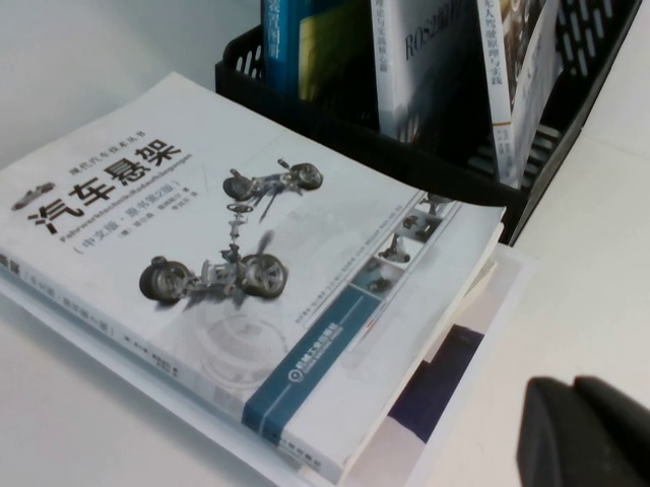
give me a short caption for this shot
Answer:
A Chinese textbook on car suspension lies on a white surface next to some other books.
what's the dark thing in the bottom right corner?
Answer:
It looks like part of the gripper, dark and out of focus.
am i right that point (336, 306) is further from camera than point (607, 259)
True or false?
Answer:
False.
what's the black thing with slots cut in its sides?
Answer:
It's a plastic basket with books standing in it.
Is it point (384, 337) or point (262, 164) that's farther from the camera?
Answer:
point (262, 164)
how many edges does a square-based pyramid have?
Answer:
8 edges
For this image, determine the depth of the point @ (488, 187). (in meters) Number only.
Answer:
0.410
